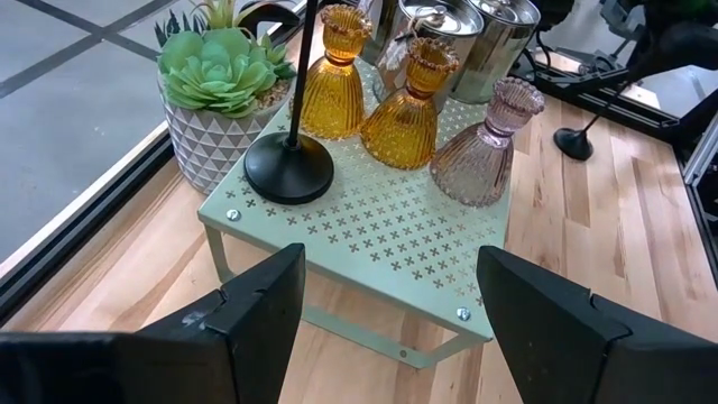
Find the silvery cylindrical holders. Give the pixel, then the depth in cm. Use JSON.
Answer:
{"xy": [477, 33], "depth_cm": 29.9}

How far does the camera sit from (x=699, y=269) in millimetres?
516

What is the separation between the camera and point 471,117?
0.379m

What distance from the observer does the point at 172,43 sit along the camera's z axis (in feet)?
1.012

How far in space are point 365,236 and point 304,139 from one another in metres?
0.089

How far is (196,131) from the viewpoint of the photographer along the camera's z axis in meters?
0.333

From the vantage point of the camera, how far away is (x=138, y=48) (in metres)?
1.783

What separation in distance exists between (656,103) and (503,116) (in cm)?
72.7

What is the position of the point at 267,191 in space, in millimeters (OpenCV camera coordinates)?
(-67, -10, 262)

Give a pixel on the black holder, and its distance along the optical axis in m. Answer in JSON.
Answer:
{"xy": [290, 168], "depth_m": 0.268}

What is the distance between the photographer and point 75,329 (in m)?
0.315

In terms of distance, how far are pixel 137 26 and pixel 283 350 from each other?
2.342 metres

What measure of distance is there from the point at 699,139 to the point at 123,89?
1.963m

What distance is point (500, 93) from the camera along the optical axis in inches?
9.99

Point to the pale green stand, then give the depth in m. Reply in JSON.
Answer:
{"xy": [370, 242], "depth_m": 0.265}

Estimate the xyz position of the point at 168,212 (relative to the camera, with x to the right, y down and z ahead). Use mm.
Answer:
(-212, 8, 399)

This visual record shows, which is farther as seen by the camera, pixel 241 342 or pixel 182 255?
pixel 182 255

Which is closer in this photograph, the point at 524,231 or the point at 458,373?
the point at 458,373

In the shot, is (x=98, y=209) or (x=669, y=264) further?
(x=669, y=264)

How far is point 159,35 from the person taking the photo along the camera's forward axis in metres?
0.321
